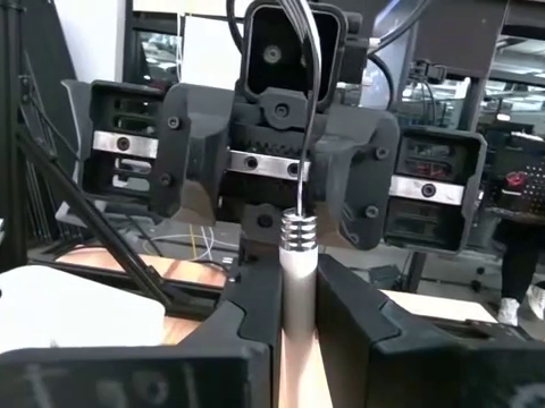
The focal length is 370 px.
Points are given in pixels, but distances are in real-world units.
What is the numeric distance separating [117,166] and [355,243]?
12.2 cm

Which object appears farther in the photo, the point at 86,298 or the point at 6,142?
the point at 6,142

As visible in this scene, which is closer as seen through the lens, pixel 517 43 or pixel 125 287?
pixel 125 287

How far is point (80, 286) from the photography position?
0.414 m

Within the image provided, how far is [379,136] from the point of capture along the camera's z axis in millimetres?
157

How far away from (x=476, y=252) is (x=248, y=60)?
3668mm

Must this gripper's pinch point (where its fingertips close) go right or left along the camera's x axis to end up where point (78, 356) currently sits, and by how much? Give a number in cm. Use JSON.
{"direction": "left", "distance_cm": 2.7}

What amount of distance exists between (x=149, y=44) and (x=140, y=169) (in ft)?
11.074

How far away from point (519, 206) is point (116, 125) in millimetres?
2283

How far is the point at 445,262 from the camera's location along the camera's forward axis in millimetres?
3280

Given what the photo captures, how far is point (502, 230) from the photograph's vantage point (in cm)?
282.1

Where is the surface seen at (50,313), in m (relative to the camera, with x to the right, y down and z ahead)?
(-0.264, 0.130, 0.431)

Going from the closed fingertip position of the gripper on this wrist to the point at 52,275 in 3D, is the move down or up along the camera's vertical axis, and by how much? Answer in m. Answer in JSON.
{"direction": "down", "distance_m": 0.066}

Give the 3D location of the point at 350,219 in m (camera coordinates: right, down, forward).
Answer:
(0.034, 0.007, 0.161)

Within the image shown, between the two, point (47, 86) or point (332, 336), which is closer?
point (332, 336)

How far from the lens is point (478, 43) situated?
3159 mm

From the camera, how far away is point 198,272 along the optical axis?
2.124ft

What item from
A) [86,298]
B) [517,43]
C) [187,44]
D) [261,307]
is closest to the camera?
[261,307]

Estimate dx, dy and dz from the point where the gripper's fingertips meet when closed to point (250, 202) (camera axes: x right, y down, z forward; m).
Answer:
(-0.019, -0.019, 0.072)

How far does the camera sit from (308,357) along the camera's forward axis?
0.100 metres

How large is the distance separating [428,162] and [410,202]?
0.021m

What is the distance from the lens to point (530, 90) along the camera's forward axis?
3.564 meters

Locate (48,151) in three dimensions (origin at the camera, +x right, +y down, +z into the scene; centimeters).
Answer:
(-29.2, -6.9, 47.1)

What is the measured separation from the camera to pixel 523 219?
6.618 feet

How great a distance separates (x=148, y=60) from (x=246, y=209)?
11.148ft

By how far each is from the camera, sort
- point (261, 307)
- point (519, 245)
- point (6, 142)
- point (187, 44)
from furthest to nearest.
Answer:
1. point (187, 44)
2. point (519, 245)
3. point (6, 142)
4. point (261, 307)

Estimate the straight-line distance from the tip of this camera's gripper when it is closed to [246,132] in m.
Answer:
0.086
